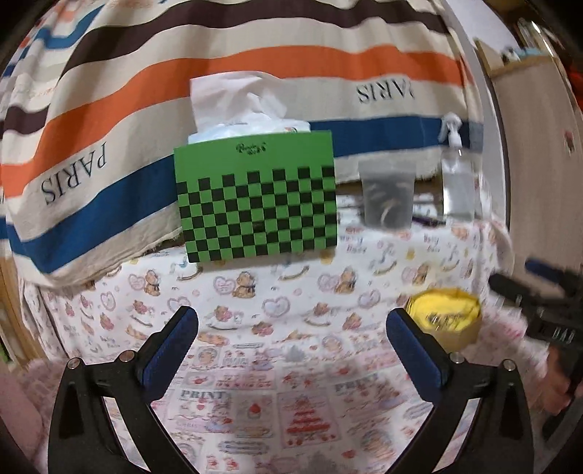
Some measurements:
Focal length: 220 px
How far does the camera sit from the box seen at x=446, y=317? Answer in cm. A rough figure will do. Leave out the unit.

26

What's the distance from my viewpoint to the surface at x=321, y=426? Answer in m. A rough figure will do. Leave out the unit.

0.16

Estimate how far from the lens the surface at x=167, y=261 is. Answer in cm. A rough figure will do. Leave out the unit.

26

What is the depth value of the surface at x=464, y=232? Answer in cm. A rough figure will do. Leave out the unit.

29

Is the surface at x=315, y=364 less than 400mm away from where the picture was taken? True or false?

true

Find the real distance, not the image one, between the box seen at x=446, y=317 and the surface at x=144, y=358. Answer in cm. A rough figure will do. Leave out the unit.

36

